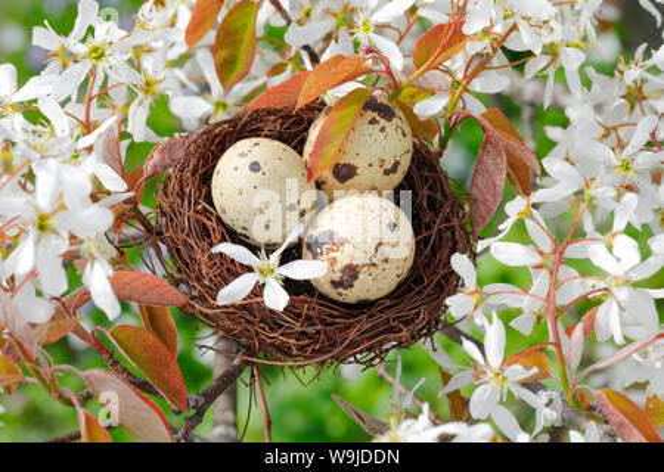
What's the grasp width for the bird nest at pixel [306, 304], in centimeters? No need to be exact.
roughly 7 centimeters

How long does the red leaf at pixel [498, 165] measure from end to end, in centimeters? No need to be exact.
roughly 3 centimeters

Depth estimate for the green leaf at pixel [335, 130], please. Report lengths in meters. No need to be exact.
roughly 0.24 meters

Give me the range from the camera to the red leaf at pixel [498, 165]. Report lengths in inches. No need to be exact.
roughly 10 inches

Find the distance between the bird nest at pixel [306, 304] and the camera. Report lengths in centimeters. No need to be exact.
roughly 25 centimeters

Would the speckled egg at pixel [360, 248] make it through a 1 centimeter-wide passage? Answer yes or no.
no

